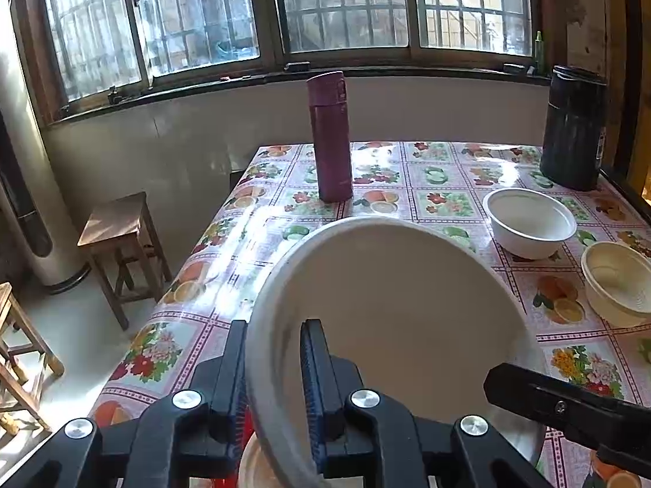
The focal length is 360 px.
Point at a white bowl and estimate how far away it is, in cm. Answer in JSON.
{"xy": [530, 222], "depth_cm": 45.7}
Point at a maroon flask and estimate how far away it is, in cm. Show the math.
Position in the image: (330, 133)
Edges: (313, 139), (349, 136)
Span in the image = √((349 - 313)² + (139 - 136)²) = 36 px
Physical span ≈ 5.9 cm
Depth = focal length · physical span / span in the image = 360 · 5.9 / 36 = 59.0 cm
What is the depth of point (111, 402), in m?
0.316
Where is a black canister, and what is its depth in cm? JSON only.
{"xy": [573, 126], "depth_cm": 49.9}
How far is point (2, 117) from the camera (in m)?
1.298
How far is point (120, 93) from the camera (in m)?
1.619
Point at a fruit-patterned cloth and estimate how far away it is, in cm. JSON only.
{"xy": [443, 203], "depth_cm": 56.5}
